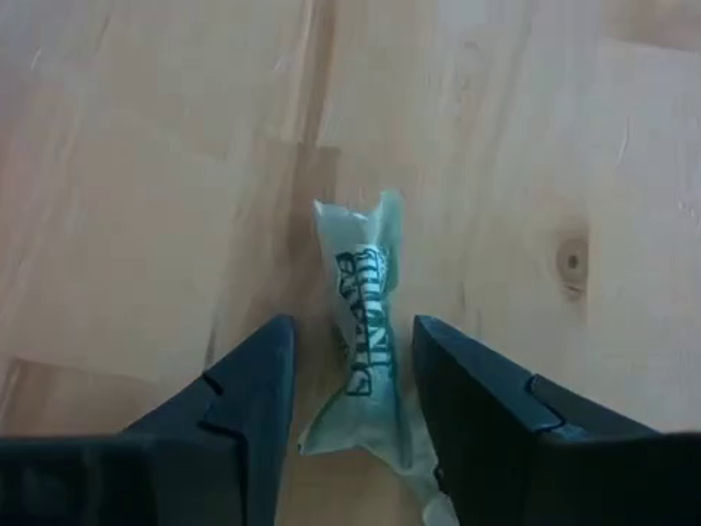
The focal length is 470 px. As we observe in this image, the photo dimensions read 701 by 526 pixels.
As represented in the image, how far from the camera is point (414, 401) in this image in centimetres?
10.1

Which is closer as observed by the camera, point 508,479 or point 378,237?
point 508,479

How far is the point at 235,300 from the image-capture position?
0.10 meters

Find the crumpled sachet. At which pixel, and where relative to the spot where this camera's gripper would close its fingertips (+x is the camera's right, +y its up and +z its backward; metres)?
(362, 325), offset (-0.001, 0.006, 0.017)

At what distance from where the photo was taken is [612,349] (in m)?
0.11

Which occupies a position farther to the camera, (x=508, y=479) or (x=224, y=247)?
(x=224, y=247)

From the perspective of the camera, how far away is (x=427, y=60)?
0.399 ft

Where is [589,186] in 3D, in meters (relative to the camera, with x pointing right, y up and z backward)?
(0.057, 0.019, -0.118)

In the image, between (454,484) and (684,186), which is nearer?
(454,484)

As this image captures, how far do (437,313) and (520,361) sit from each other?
21 millimetres

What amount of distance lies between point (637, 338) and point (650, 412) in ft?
0.05

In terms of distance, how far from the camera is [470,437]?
0.08m

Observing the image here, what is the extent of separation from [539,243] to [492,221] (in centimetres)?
1.2

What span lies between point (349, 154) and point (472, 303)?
0.147 feet

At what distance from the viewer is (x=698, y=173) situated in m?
0.12

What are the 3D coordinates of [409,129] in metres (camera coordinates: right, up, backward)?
(0.014, 0.033, -0.117)

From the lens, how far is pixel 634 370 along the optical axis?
110mm

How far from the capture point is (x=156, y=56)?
0.12 meters
